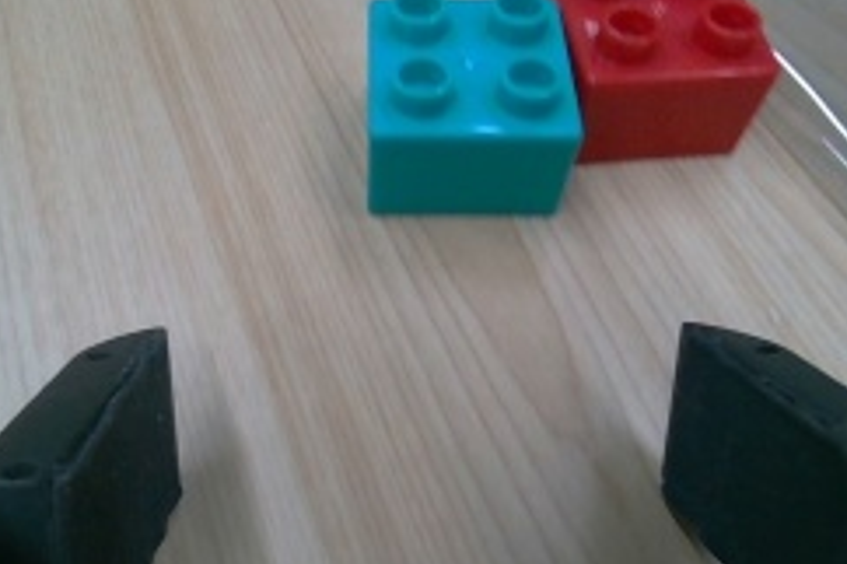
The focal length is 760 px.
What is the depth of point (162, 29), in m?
0.15
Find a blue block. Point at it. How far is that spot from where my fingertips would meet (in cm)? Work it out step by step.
Where the fingertips would meet: at (419, 381), depth: about 11.2 cm
Blue block: at (470, 96), depth: about 11.4 cm
Ahead = object depth - fingertip depth = 11.4 - 11.2 = 0.2 cm
Right of the fingertips: about 0.8 cm
Down from the fingertips: about -4.3 cm
Distance = sqrt(ahead^2 + right^2 + down^2) = sqrt(0.2^2 + 0.8^2 + (-4.3)^2) = 4.4 cm
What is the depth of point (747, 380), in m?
0.07
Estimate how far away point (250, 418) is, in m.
0.11
